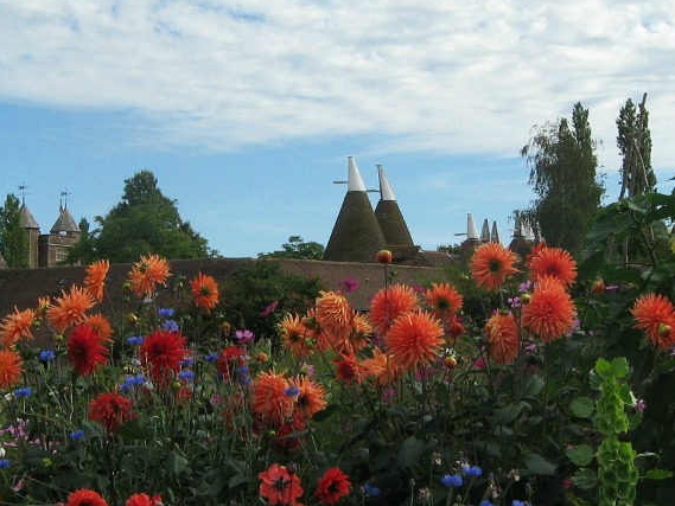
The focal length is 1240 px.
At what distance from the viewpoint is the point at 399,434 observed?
382 centimetres

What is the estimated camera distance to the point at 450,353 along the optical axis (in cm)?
385

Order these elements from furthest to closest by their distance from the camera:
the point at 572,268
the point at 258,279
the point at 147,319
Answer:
1. the point at 258,279
2. the point at 147,319
3. the point at 572,268

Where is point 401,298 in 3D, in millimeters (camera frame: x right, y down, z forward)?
(196, 138, 3801)

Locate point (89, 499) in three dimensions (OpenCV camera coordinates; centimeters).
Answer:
(-65, 65, 325)

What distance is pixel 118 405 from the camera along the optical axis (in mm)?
3542

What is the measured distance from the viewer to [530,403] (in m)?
3.74

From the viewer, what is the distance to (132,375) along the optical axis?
13.0ft

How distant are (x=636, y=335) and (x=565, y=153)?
1388 inches

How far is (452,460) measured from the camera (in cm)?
355

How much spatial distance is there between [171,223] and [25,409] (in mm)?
59237

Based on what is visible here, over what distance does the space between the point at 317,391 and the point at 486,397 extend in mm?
527

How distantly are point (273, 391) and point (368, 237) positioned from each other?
4792cm

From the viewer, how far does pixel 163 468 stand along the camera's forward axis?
357 cm

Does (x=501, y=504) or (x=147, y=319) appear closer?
(x=501, y=504)

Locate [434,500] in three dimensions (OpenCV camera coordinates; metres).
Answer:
(0.27, 0.68, 3.42)

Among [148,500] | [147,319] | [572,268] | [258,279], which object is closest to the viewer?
[148,500]

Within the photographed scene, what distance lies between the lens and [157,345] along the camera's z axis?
3.54 metres

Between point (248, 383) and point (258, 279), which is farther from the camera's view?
point (258, 279)

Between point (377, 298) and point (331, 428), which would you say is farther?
point (331, 428)

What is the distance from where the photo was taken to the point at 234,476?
11.6 ft

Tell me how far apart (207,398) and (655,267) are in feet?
5.00

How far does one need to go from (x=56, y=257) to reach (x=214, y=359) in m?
74.3
